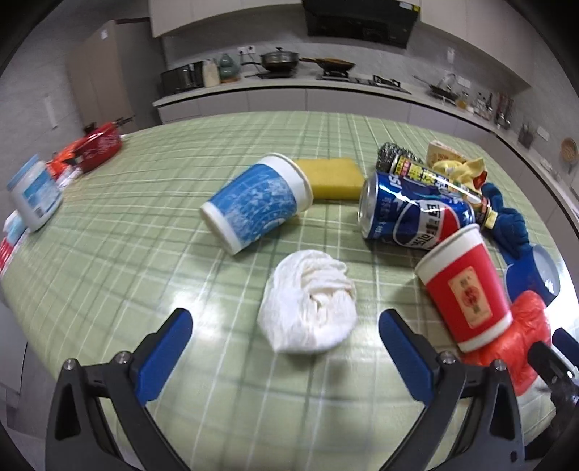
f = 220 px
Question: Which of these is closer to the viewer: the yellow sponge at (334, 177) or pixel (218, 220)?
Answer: pixel (218, 220)

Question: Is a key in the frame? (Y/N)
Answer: N

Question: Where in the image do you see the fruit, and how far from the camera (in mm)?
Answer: not in view

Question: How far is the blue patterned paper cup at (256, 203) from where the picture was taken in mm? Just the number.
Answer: 176

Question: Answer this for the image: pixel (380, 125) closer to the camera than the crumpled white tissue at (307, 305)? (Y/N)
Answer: N

